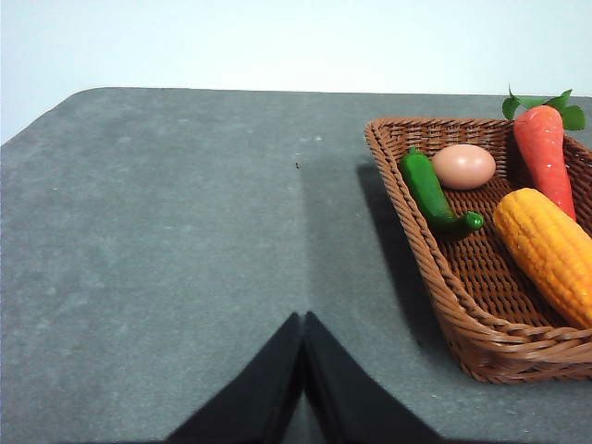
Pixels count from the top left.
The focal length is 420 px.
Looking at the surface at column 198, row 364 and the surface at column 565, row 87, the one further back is the surface at column 565, row 87.
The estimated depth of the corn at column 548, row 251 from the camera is 27.4 centimetres.
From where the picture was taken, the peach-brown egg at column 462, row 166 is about 39.5 centimetres away.
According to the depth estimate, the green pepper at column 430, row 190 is 36.1 centimetres from the camera.
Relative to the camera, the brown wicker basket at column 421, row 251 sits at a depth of 24.9 centimetres.
